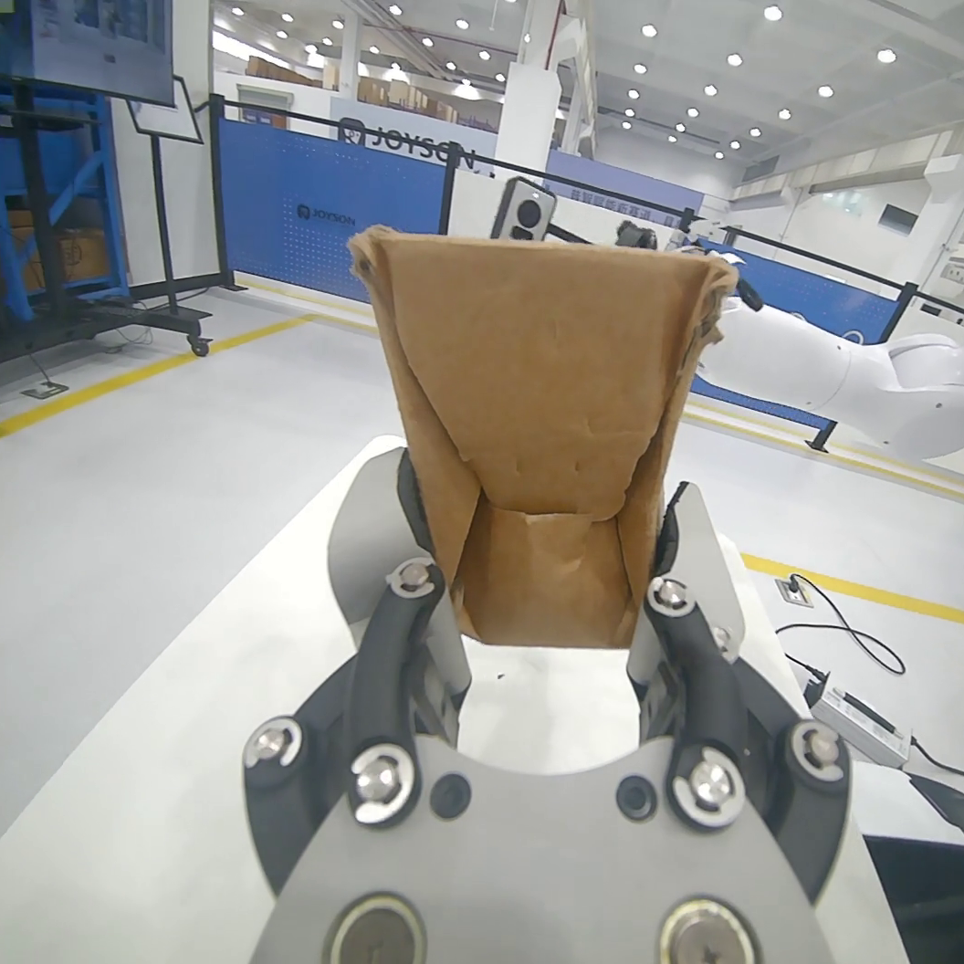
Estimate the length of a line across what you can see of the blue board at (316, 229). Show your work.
True size: about 91.5 cm
Opposite edges: (304, 285), (337, 141)
Size in pixels = sqrt((337 - 304)^2 + (285 - 141)^2) = 148 px
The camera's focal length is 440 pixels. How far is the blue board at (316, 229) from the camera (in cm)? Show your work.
Distance from the camera = focal length * true size / size in pixels = 440 * 91.5 / 148 = 272.0 cm
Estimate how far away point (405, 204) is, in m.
2.651
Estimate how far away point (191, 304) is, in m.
2.552
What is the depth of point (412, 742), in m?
0.065
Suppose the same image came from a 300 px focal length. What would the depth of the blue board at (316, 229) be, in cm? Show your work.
Distance from the camera = focal length * true size / size in pixels = 300 * 91.5 / 148 = 185.5 cm
